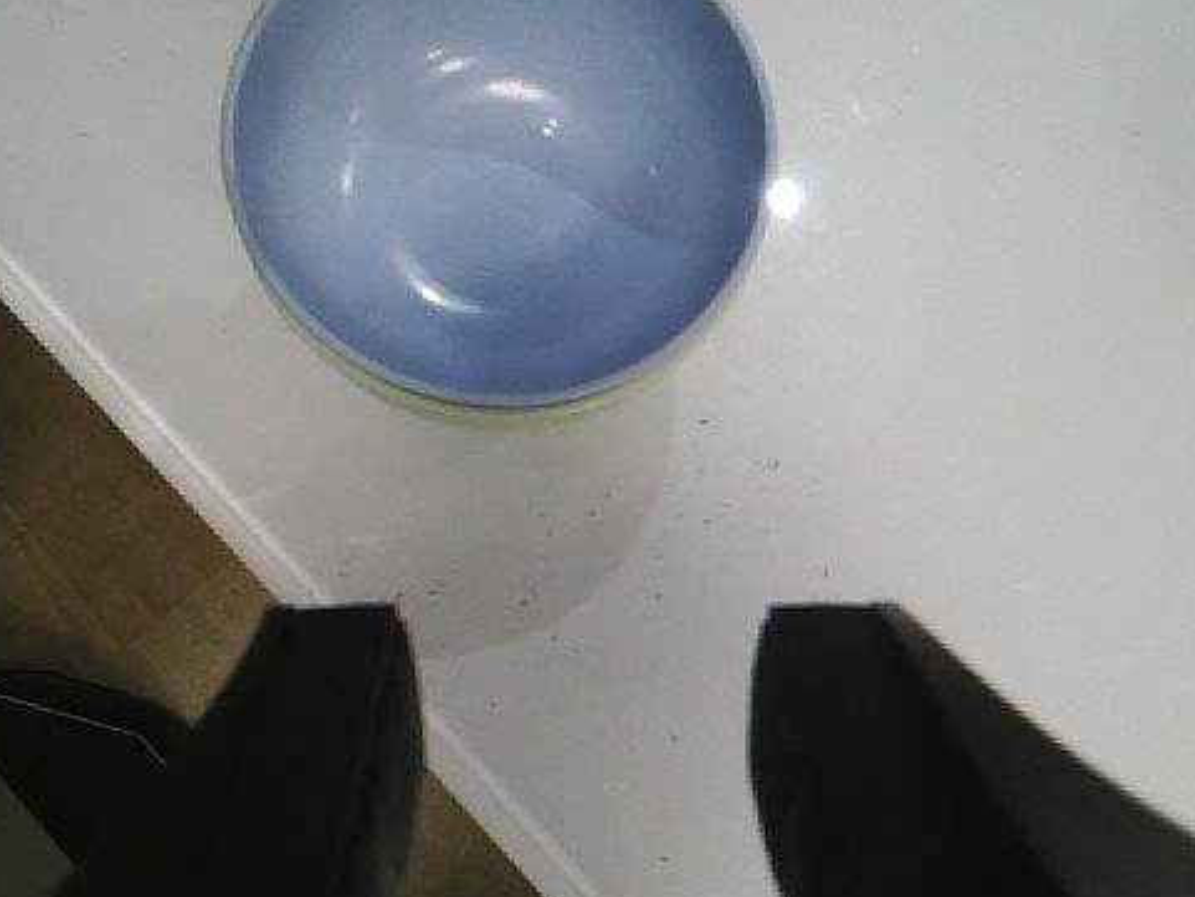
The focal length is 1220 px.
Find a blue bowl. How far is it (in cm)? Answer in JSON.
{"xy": [495, 122], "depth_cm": 35.7}
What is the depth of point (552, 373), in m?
0.324
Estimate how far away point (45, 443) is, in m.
1.219
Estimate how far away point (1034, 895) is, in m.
0.072
